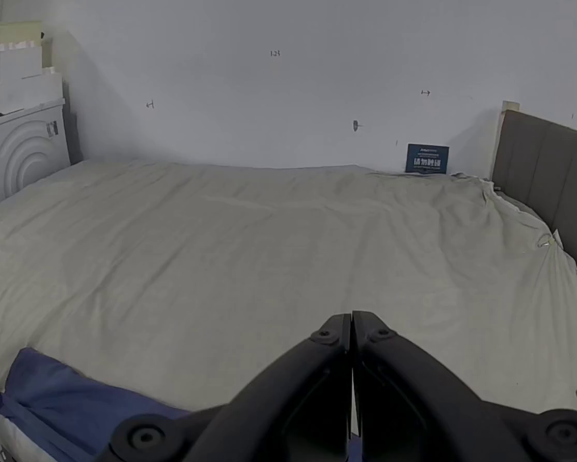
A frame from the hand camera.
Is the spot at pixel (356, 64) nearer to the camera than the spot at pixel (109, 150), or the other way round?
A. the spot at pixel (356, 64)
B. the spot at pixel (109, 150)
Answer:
A. the spot at pixel (356, 64)
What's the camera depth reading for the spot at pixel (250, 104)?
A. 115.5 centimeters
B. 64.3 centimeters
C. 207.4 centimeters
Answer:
A. 115.5 centimeters
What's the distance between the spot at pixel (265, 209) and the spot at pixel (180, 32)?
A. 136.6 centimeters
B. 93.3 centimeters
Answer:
B. 93.3 centimeters
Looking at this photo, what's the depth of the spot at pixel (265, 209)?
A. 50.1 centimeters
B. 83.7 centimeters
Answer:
B. 83.7 centimeters
